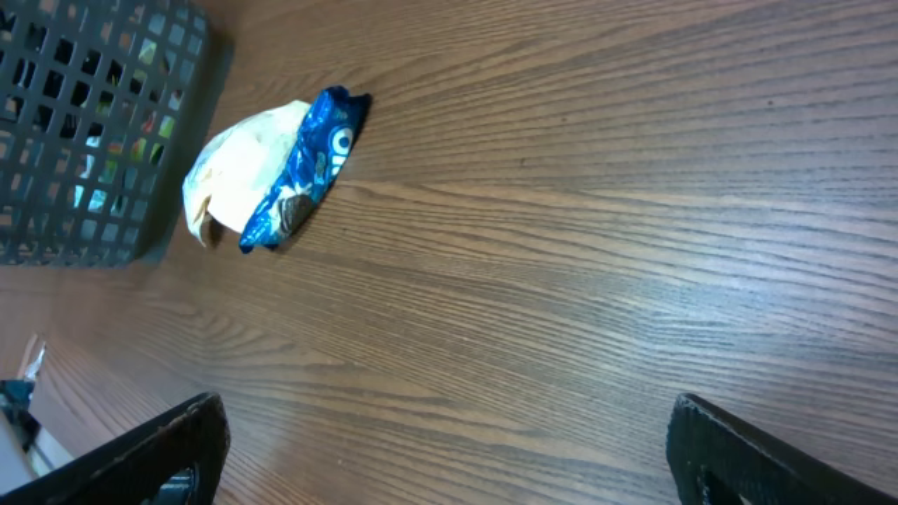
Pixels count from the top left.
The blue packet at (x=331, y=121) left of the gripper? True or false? True.
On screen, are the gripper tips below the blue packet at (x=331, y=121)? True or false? True.
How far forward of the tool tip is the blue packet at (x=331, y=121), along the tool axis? 36 centimeters.
